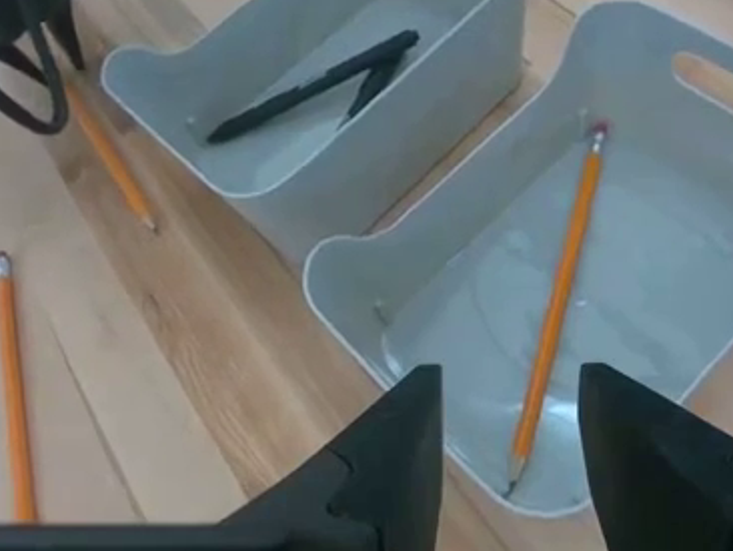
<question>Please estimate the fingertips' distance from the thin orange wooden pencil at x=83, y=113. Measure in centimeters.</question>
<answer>42.1 cm in a straight line.</answer>
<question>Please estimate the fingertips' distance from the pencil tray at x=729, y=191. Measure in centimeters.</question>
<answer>24.7 cm in a straight line.</answer>
